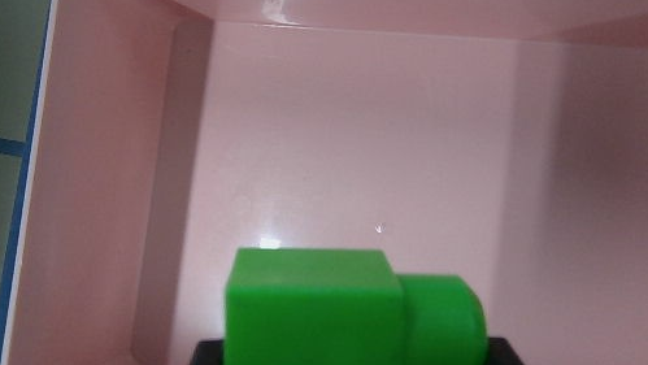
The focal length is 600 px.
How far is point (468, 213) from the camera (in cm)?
33.3
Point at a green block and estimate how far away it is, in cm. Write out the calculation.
Pixel: (316, 317)
Endpoints: (225, 355), (401, 355)
Apparent span = 401 - 225 = 176 px
Actual span ≈ 3.8 cm
Depth = focal length × actual span / apparent span = 600 × 3.8 / 176 = 13.0 cm
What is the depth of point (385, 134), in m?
0.35
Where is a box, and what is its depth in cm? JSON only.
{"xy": [491, 117], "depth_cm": 33.2}
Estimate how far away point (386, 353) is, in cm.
13.2
